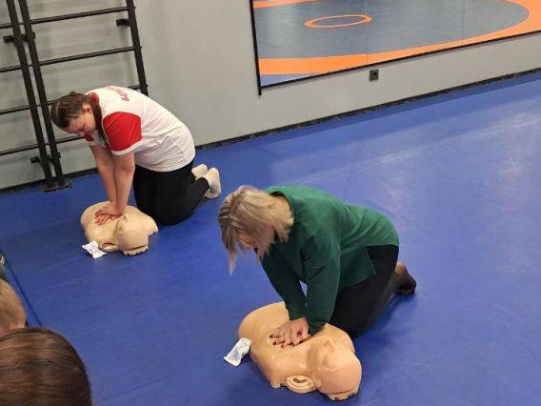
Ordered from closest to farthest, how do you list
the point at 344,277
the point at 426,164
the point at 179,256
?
the point at 344,277 < the point at 179,256 < the point at 426,164

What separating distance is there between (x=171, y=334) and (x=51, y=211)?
84.4 inches

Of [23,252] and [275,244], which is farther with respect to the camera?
[23,252]

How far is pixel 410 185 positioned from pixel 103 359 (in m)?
2.69

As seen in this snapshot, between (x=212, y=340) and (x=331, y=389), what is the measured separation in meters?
0.78

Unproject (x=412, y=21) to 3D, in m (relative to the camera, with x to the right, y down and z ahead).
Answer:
(1.69, -2.15, 8.04)

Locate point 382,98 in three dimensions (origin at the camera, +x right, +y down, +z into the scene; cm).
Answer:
(116, -108, 702)

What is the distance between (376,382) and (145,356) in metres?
1.17

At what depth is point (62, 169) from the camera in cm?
577

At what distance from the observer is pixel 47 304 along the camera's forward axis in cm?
395

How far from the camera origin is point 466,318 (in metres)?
3.46

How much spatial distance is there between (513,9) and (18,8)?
20.4 ft

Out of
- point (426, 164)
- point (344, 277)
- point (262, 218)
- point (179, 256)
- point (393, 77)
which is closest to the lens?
point (262, 218)

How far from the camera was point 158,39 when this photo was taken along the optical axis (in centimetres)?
578

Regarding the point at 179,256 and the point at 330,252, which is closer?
the point at 330,252

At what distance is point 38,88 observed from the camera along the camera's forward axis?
210 inches

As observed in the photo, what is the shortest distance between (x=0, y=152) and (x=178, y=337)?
9.13 feet

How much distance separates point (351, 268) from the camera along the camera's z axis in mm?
3307

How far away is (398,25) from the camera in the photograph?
26.0 feet

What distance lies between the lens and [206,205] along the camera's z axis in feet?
16.8

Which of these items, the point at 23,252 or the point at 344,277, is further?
the point at 23,252

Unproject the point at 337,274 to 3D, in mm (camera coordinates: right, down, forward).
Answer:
(303, 320, 3022)

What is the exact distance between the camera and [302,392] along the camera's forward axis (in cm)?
306
